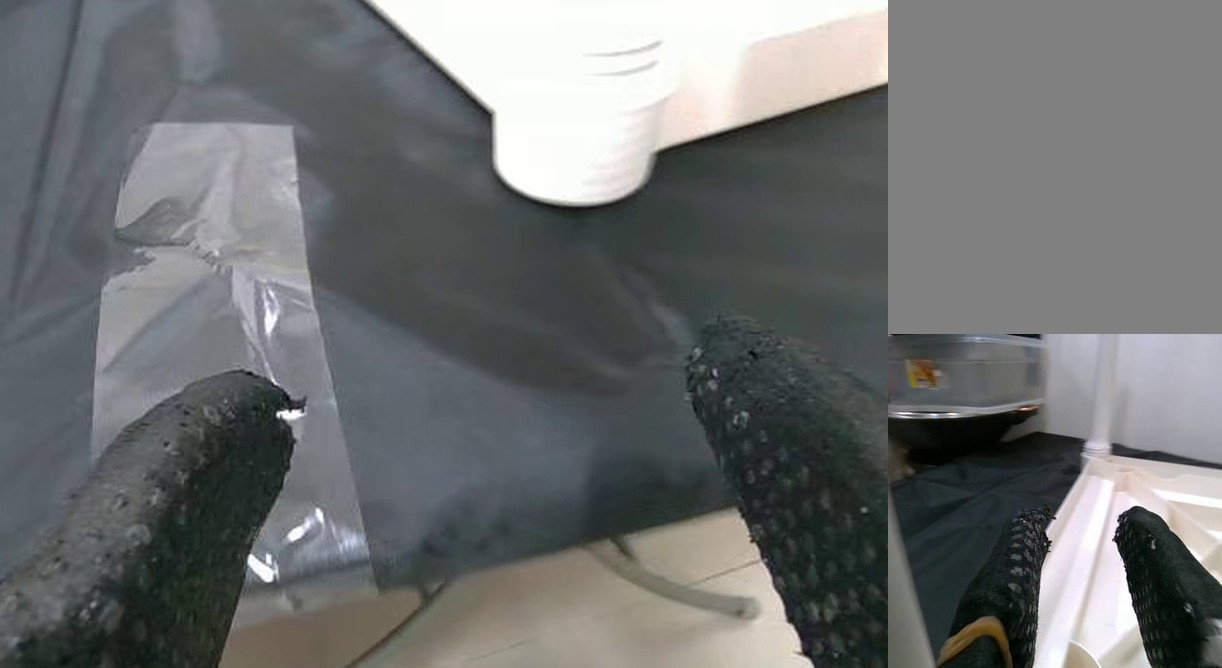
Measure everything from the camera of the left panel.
Between the spot at pixel [130, 95] and the spot at pixel [124, 298], the one that lies farther from the camera is the spot at pixel [130, 95].
Between the spot at pixel [130, 95] and the spot at pixel [724, 140], the distance is 0.242m.
The distance between the lens and the spot at pixel [502, 665] is 0.802m.
The nearer to the camera, of the spot at pixel [724, 140] and the spot at pixel [89, 519], is the spot at pixel [89, 519].
From the viewpoint of this photo, the spot at pixel [624, 338] is 0.210m away.
From the spot at pixel [624, 338] to the spot at pixel [89, 519] it is 0.172m.
From the lens, the spot at pixel [569, 425] is about 0.193m away.
The segment joining the spot at pixel [124, 298] and the spot at pixel [569, 425] has a length of 0.141m.
